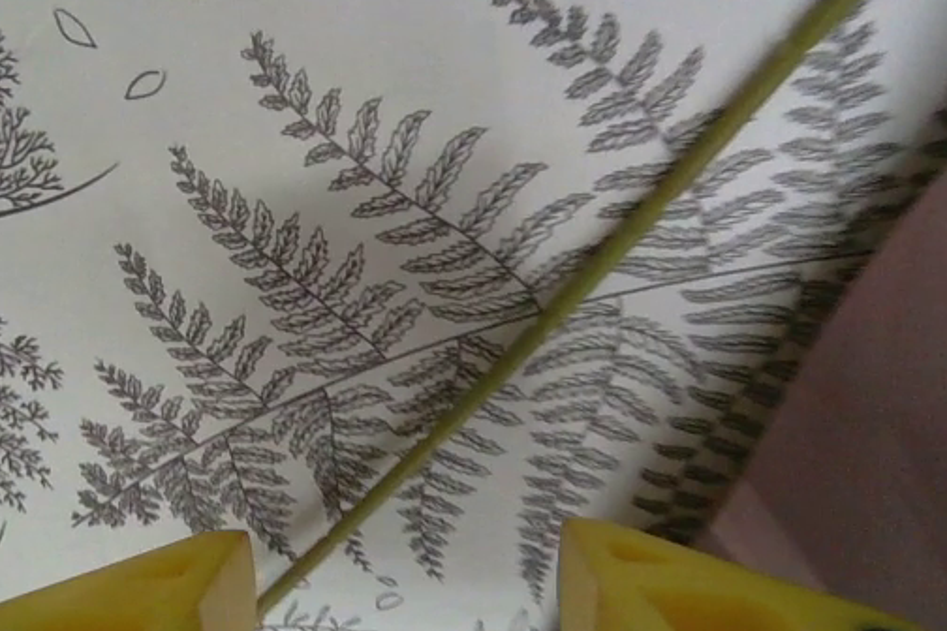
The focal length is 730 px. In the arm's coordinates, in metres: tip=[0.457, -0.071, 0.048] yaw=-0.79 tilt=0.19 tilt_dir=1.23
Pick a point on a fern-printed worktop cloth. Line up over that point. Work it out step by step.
Fern-printed worktop cloth: at (62, 216)
Where the gripper would land: (411, 457)
Offset right in the picture ~ -0.053 m
Offset up in the picture ~ 0.040 m
Picture right, in the arm's axes = (cos(yaw), sin(yaw)) = (cos(-0.79), sin(-0.79)) = (0.704, -0.710)
Picture up, in the arm's axes = (-sin(yaw), cos(yaw)) = (0.710, 0.704)
Move = offset right * picture right + offset up * picture up = -0.053 * (0.704, -0.710) + 0.040 * (0.710, 0.704) = (-0.009, 0.066) m
New position = tip + move = (0.457, -0.071) + (-0.009, 0.066) = (0.448, -0.005) m
Distance to move = sqrt((-0.009)**2 + 0.066**2) = 0.067 m
Lined up to begin with (within 0.02 m)? 0.067 >= 0.02, so no
